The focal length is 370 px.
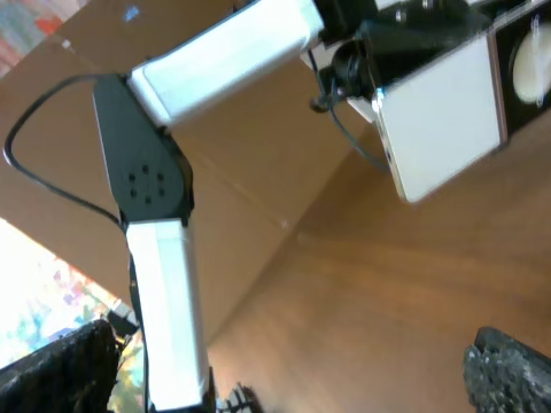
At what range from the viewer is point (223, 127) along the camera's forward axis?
3.325 ft

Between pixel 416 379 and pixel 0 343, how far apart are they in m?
2.685

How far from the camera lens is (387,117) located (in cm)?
20.6

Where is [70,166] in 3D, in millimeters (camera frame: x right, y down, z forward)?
(-492, -96, 923)

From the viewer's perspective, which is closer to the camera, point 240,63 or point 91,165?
point 240,63

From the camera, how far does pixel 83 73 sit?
0.932 metres

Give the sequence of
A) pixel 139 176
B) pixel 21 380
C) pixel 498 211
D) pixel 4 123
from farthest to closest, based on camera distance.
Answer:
pixel 4 123
pixel 498 211
pixel 139 176
pixel 21 380

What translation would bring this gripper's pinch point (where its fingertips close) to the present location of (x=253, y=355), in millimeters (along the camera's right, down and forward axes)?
(-46, 241, 600)

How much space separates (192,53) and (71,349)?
0.295 meters

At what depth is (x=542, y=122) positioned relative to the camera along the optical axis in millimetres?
458

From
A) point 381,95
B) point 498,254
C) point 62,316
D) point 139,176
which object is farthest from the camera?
point 62,316

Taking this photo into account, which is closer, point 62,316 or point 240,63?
point 240,63

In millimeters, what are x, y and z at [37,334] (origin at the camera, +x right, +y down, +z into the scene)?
(-1437, 775, 2322)

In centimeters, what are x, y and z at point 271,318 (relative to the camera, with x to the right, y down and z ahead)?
(-0.7, 22.1, 73.8)

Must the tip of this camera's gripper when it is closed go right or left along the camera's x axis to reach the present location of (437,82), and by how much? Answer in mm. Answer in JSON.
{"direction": "right", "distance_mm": 87}

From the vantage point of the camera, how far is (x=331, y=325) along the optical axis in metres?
0.545

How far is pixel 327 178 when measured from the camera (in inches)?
42.61

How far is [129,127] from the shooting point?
1.030 ft

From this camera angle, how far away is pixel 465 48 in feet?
0.663

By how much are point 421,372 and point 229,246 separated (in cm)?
70.6

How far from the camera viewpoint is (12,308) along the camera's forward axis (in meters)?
2.296

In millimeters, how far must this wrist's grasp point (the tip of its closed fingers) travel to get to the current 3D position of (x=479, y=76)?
197

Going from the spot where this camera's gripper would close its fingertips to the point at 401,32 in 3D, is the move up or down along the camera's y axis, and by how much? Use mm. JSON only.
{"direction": "up", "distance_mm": 154}

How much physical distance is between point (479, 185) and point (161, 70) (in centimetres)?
41.1

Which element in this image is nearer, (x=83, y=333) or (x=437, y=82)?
(x=83, y=333)

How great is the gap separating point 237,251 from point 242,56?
2.408 feet

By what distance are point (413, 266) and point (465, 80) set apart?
0.316 metres
